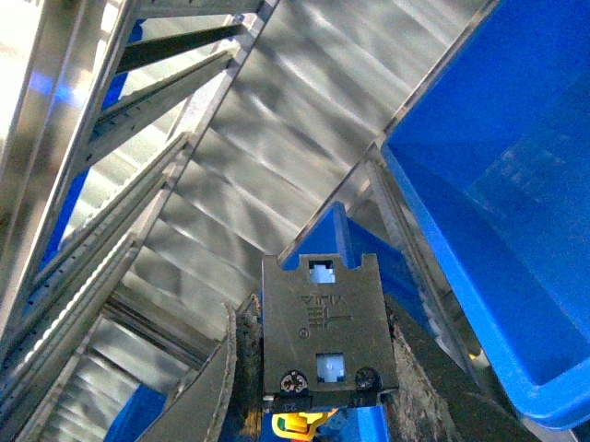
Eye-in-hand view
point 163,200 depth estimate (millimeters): 1144
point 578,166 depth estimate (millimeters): 431
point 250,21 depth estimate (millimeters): 886
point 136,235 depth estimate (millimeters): 1205
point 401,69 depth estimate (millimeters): 945
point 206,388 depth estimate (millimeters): 67
